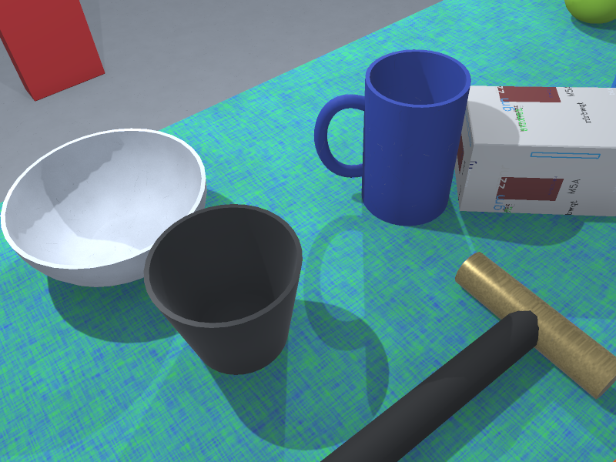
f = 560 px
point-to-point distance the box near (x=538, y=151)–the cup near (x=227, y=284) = 23.6 centimeters
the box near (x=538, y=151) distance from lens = 39.2 centimeters
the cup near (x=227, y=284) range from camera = 38.7 centimeters
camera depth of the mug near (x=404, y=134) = 37.2 centimeters
